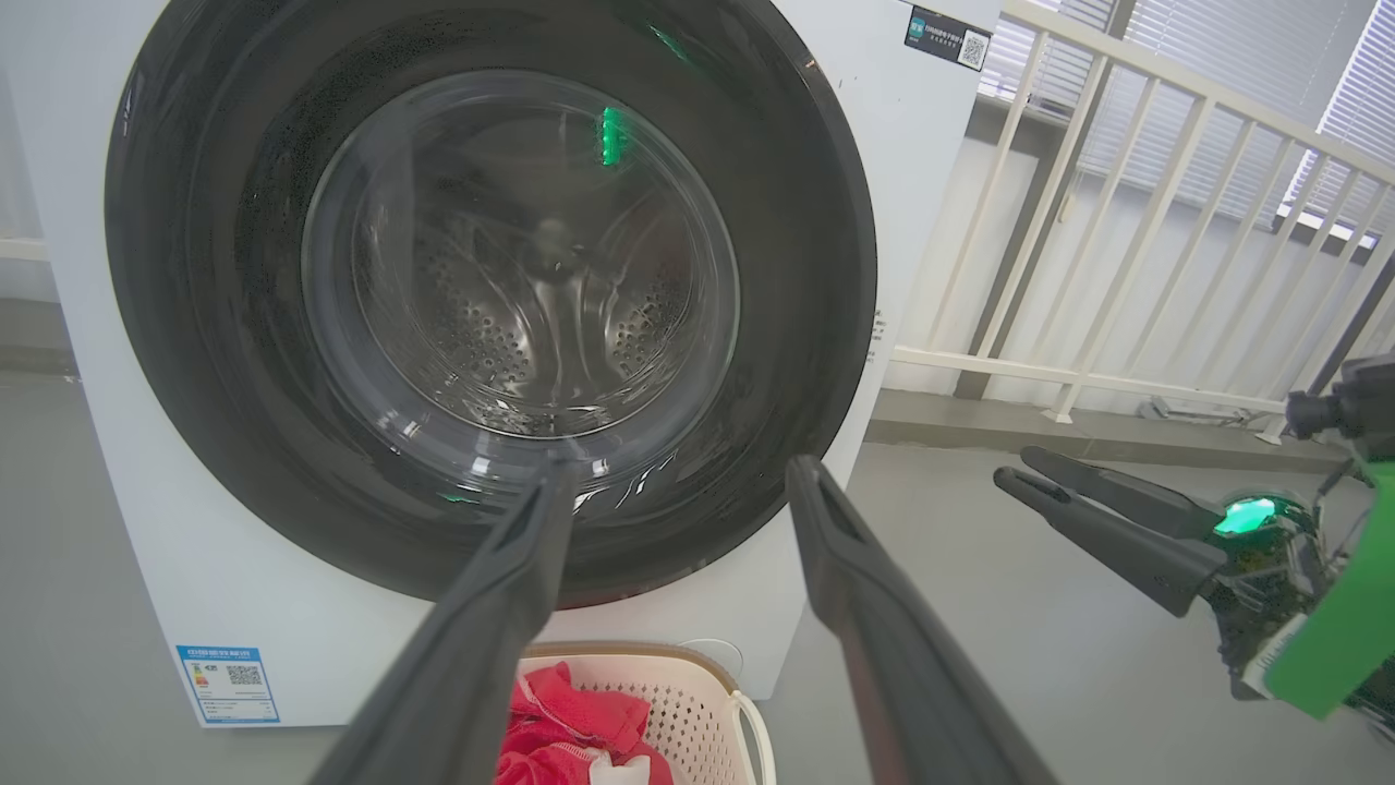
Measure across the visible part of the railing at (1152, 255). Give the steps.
Real span ≈ 87.2 cm
Opposite edges: (1103, 390), (1215, 83)
Apparent span = √((1215 - 1103)² + (390 - 83)²) = 327 px
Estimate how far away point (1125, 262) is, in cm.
152.5
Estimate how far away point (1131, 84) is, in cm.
131.9
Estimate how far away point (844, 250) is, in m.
0.37
